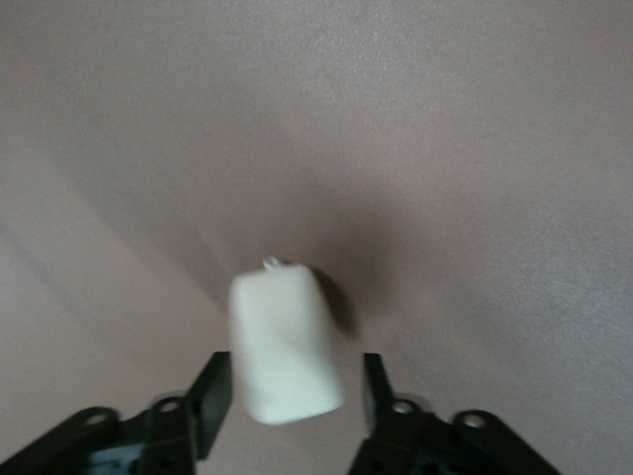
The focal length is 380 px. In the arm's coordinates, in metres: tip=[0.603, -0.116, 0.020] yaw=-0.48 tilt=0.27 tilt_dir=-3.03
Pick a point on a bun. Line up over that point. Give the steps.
Bun: pixel (284, 342)
Spot straight below the gripper: (295, 386)
Offset right in the image ~ -0.002 m
Offset up in the image ~ 0.024 m
Image right, in the arm's axes = (cos(yaw), sin(yaw)) = (cos(-0.48), sin(-0.48)) = (0.887, -0.462)
Image up, in the arm's axes = (-sin(yaw), cos(yaw)) = (0.462, 0.887)
Move = offset right * image right + offset up * image up = -0.002 * (0.887, -0.462) + 0.024 * (0.462, 0.887) = (0.009, 0.022) m
Target = tip + move = (0.603, -0.116) + (0.009, 0.022) = (0.612, -0.094) m
Distance to move = sqrt(0.009**2 + 0.022**2) = 0.024 m
Lined up before moving (within 0.02 m)? 0.024 >= 0.02, so no
